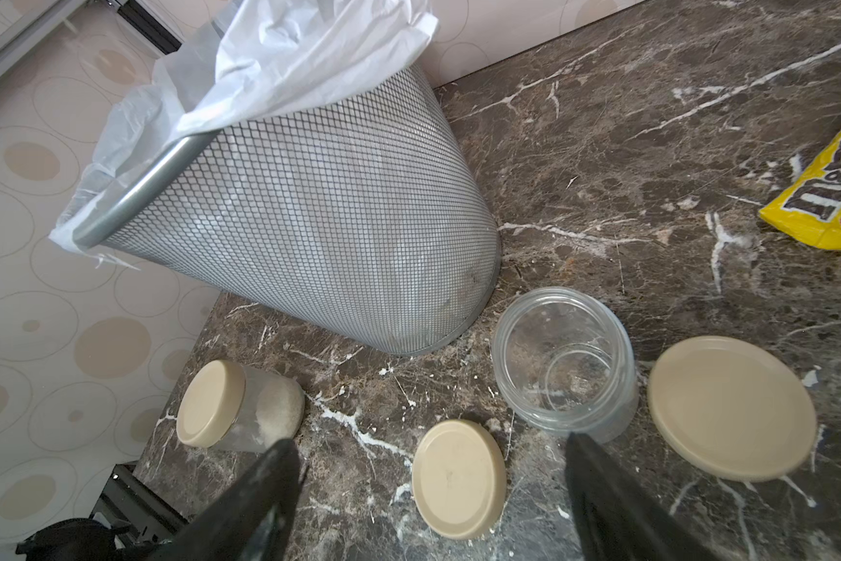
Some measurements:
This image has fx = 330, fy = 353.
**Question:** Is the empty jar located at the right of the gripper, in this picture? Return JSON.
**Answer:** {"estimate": true}

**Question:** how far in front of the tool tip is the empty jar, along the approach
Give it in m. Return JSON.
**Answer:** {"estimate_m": 0.158}

